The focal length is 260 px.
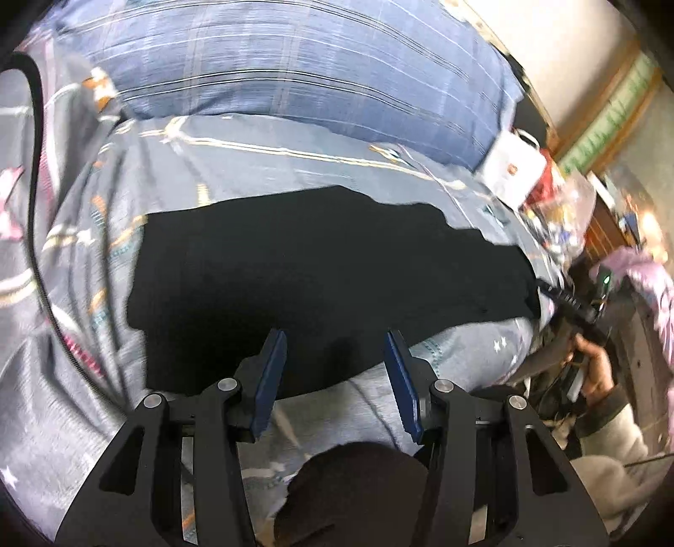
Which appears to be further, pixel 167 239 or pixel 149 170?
pixel 149 170

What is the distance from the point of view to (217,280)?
0.14 meters

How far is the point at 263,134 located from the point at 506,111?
0.80 metres

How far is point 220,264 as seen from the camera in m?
0.15

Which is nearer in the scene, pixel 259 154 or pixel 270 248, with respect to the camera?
pixel 270 248

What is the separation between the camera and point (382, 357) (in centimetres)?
18.7

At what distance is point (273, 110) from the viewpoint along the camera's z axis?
37.8cm

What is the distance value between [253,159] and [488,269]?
1.085 feet

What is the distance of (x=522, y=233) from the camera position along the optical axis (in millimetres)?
591

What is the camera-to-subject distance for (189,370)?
11.7 cm

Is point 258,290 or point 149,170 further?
point 149,170

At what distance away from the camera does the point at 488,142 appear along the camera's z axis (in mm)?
659

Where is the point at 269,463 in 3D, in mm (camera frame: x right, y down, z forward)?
(-38, 114, 122)

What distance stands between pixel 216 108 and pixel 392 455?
0.50m

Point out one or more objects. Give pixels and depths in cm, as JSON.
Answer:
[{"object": "pants", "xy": [303, 261], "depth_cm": 17.9}, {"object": "blue striped pillow", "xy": [294, 71], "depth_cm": 33.3}]

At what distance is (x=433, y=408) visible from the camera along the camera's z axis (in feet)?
0.23

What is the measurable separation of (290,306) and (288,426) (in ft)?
0.25

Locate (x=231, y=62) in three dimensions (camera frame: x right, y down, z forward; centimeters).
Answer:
(-15.7, -32.8, 27.6)
